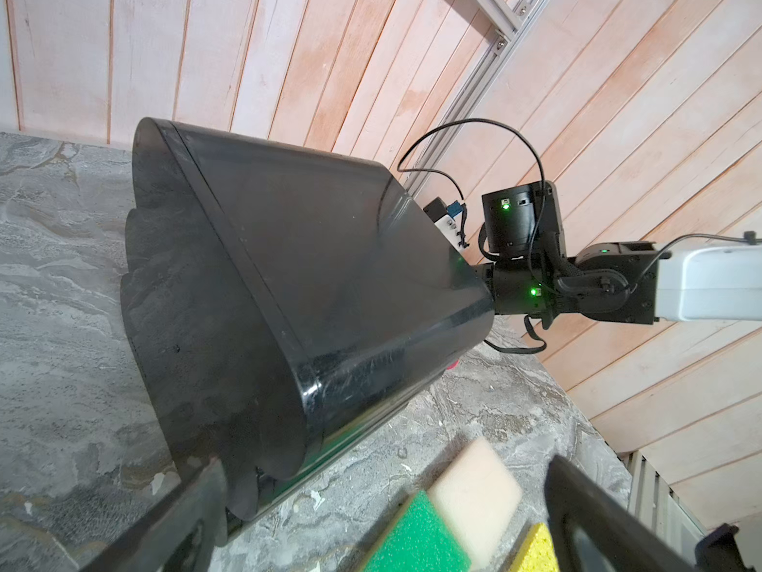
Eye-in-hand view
### Ignoring left-right and up-down, how far ahead of the fingers along the approach axis is the green sponge located at (415, 544)? I need it in inches.
~3.5 inches.

### do i go right to grab the green sponge located at (415, 544)? Yes or no?
Yes.

### camera view, up or down, to get the fingers pointed at the green sponge located at (415, 544)
Down.

